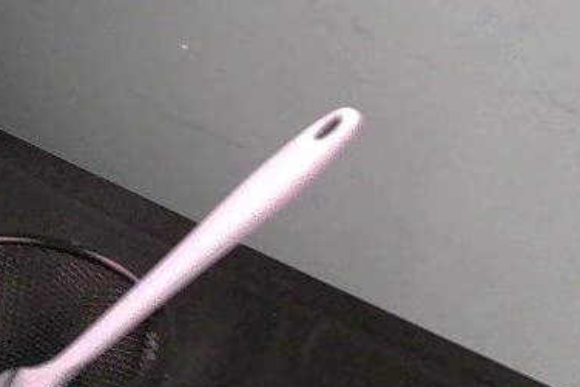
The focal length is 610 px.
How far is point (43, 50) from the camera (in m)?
0.79
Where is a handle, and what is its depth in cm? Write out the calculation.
Pixel: (301, 159)
Opposite edges: (57, 375), (357, 111)
Span in the image = √((357 − 57)² + (375 − 111)²) = 400 px
Physical span ≈ 13.1 cm
Distance = focal length × physical span / span in the image = 610 × 13.1 / 400 = 20.0 cm
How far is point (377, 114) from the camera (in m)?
0.69
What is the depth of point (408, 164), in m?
0.70
